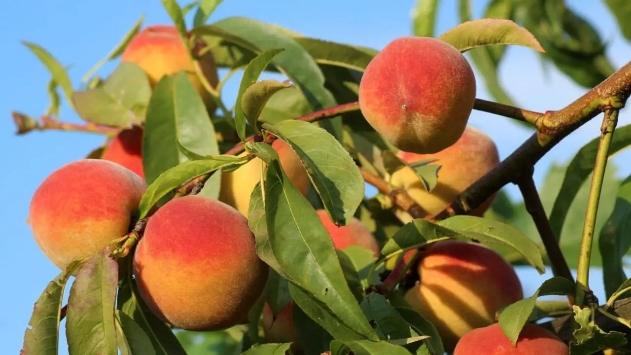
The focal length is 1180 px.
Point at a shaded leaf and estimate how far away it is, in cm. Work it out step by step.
Position in the image: (182, 178)
Edge pixels: (138, 207), (245, 157)
Span in the image = √((245 − 138)² + (207 − 157)²) = 118 px
Physical span ≈ 6.5 cm
Distance = focal length × physical span ÷ span in the image = 1180 × 6.5 ÷ 118 = 65.0 cm
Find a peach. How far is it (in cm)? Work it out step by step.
Position in the image: (199, 265)
Edge pixels: (168, 201), (228, 326)
Span in the image = √((228 − 168)² + (326 − 201)²) = 139 px
Physical span ≈ 7.4 cm
Distance = focal length × physical span ÷ span in the image = 1180 × 7.4 ÷ 139 = 62.8 cm
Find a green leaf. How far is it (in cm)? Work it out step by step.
Position in the image: (303, 251)
Edge pixels: (252, 145), (352, 337)
Span in the image = √((352 − 252)² + (337 − 145)²) = 216 px
Physical span ≈ 10.7 cm
Distance = focal length × physical span ÷ span in the image = 1180 × 10.7 ÷ 216 = 58.5 cm
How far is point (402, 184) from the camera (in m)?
0.832
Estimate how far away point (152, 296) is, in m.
0.639
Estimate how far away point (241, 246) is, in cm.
63.4
